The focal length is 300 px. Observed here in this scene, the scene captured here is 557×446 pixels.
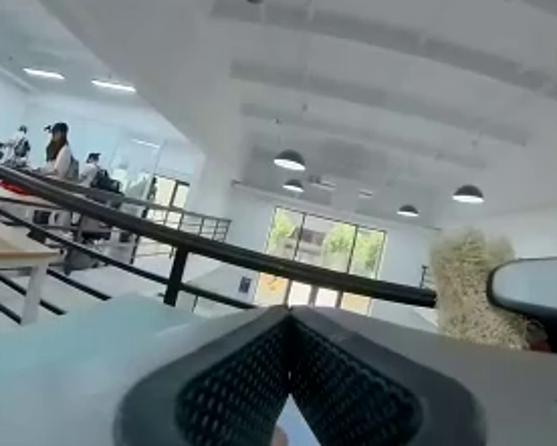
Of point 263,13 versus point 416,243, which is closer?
point 263,13

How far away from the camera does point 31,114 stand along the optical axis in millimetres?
4780

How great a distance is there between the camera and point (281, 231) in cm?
684.4

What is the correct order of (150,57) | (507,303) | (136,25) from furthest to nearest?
(150,57) → (136,25) → (507,303)

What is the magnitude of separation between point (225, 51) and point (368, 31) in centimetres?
238.6

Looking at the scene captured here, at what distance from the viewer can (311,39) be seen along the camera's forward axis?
3522 mm

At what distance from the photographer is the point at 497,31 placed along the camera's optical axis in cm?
243.7

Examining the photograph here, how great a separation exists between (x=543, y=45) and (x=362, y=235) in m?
5.086

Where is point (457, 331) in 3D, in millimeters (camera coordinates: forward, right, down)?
(156, 98, 65)

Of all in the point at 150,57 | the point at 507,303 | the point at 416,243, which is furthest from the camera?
the point at 416,243

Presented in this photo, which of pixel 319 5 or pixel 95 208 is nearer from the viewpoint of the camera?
pixel 95 208

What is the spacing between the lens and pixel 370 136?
5.678 meters

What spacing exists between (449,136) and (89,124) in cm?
687.9

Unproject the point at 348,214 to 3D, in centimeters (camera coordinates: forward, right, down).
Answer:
(683.3, 158.2, -16.0)

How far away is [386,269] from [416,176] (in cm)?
222.4

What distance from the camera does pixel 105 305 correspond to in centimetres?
91.2

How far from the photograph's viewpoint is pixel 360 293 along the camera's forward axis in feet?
4.243

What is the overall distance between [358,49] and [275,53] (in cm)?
130.8

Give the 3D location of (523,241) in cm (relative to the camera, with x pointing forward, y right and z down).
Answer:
(428.5, 405.2, 49.1)

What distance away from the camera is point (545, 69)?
2.702 meters

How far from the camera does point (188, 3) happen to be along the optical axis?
2942mm

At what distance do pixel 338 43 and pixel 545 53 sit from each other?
2.659 metres

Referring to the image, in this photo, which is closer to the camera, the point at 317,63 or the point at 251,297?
the point at 317,63
